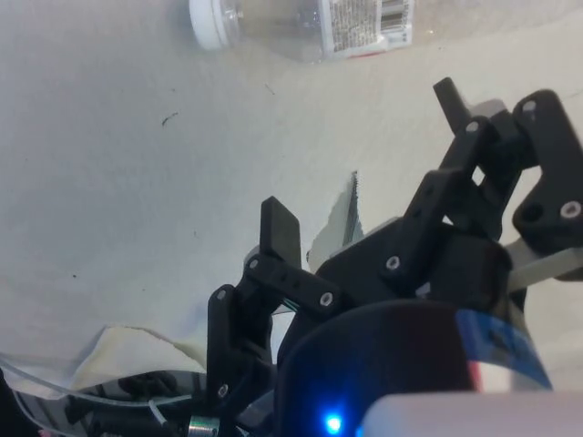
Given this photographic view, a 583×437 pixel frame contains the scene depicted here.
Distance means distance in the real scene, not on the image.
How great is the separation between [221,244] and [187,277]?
0.199ft

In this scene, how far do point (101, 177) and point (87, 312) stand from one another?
0.636 feet

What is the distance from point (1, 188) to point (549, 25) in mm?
430

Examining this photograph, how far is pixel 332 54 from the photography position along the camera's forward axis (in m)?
0.319

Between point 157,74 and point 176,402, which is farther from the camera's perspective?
point 176,402

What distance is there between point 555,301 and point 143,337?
1.508 feet

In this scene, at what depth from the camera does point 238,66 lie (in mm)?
386

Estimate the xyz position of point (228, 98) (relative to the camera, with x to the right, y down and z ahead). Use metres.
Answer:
(-0.047, -0.094, 0.404)

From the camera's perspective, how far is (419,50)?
0.385m

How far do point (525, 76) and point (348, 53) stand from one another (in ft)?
0.532

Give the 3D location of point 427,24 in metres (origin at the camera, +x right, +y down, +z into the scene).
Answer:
(0.075, -0.113, 0.310)

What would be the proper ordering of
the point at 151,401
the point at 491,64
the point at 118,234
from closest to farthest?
the point at 491,64 < the point at 118,234 < the point at 151,401

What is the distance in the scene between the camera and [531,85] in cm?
41.2

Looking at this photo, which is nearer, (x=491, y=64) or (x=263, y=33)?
(x=263, y=33)

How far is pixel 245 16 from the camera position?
0.359 metres

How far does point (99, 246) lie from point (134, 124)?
147mm

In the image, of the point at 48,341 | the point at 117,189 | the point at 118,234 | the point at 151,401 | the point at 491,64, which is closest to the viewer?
the point at 491,64

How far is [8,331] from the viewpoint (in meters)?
0.600

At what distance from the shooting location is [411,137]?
0.440 metres

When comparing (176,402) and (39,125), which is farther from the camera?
(176,402)

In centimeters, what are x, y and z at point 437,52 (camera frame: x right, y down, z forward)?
(10.0, -12.2, 38.7)

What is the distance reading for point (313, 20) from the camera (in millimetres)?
364

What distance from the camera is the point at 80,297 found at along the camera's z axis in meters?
0.565
